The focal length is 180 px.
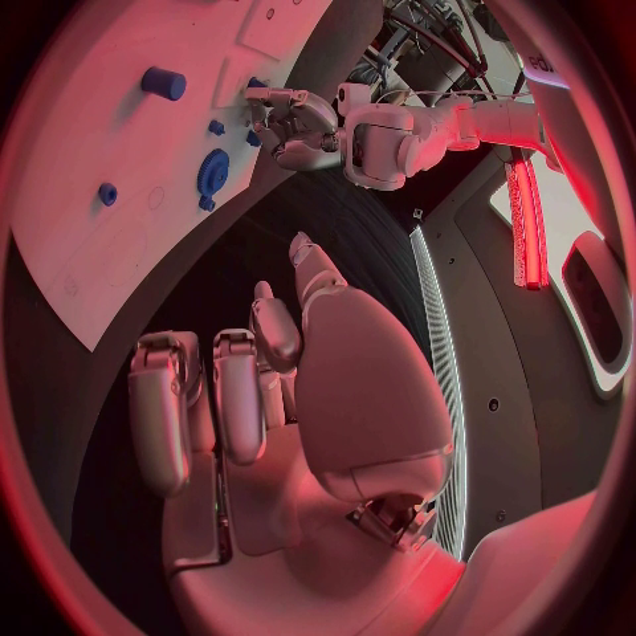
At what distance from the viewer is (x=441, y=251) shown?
1.872 metres

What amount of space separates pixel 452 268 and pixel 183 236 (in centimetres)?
229.6

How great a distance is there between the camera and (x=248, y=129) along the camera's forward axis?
220mm

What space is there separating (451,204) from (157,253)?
3141 millimetres

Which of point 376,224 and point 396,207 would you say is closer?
point 376,224

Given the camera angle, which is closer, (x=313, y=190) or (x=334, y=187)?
(x=313, y=190)

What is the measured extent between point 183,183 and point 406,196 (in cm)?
311.5

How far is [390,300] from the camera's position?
1283mm

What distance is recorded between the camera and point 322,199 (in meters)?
1.285

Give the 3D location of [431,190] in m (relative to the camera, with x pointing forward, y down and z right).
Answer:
(2.163, -1.608, 1.853)

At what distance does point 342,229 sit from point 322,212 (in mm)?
182

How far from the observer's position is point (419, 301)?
5.573 ft

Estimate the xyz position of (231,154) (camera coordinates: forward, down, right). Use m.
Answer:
(0.225, -0.213, -0.133)

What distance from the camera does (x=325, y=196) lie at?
1340 millimetres

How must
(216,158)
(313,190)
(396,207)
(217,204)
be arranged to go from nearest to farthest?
(216,158) → (217,204) → (313,190) → (396,207)

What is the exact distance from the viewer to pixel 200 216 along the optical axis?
24.9 centimetres

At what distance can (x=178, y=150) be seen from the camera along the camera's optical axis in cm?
12.8

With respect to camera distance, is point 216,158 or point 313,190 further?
point 313,190

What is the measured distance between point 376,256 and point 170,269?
4.887 ft

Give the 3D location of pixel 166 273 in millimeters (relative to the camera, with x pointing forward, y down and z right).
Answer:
(237, -60, -248)

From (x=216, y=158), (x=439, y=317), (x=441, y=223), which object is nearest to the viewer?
(x=216, y=158)

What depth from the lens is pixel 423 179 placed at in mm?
2120

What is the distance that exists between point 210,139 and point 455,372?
1.760m
